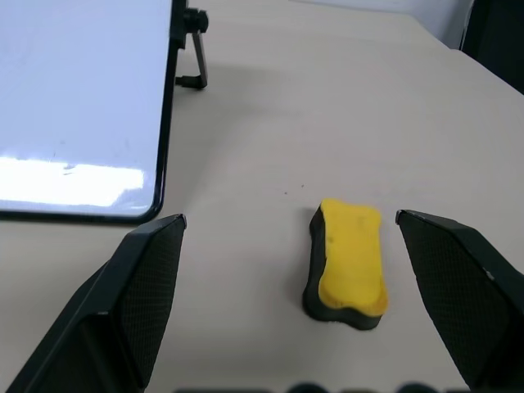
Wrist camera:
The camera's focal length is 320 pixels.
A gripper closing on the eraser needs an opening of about 0.037 m.
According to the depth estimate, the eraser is 0.162 m from the camera.
